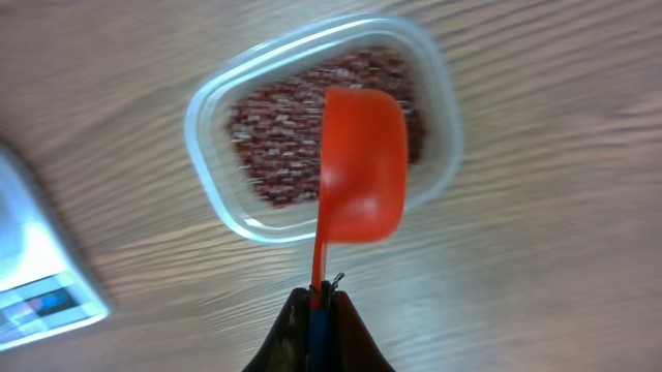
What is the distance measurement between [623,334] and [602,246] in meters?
0.093

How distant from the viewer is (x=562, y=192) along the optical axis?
10.62 inches

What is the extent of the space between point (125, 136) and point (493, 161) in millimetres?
306

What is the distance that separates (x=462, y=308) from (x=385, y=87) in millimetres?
215

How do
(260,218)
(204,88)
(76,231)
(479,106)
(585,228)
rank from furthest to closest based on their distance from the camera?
(76,231) > (585,228) > (479,106) > (260,218) > (204,88)

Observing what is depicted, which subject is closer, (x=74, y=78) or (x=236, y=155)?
(x=236, y=155)

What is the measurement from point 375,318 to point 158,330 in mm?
220

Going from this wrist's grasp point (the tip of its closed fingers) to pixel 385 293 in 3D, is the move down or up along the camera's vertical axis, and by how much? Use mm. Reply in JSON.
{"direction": "down", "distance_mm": 66}

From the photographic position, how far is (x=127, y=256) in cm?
31.7

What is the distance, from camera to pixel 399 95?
22.4 centimetres

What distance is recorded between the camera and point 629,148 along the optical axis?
0.257m

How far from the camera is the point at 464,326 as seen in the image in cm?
31.1

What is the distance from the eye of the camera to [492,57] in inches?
9.68

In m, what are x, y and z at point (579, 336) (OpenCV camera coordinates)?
(0.231, 0.140, 0.305)

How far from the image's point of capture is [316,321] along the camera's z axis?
0.074 metres

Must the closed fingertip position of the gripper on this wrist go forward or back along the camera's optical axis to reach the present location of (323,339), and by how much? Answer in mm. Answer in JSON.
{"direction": "back", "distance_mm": 25}

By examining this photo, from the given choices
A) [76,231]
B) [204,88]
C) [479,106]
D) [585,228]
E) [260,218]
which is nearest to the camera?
[204,88]

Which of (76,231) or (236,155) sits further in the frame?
(76,231)

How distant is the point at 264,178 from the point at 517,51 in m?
0.207

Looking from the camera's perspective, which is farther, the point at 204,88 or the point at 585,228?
the point at 585,228

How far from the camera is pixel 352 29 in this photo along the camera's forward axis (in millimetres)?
185

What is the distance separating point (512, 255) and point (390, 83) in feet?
0.613

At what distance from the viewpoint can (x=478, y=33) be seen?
0.242m

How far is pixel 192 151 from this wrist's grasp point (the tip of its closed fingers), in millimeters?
149

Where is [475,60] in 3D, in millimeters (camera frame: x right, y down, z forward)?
(109, -92, 247)

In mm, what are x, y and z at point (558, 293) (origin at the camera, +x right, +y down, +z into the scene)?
(204, 97, 295)

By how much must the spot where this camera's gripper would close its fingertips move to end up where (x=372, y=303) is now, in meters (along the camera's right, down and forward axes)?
(0.042, 0.076, 0.217)
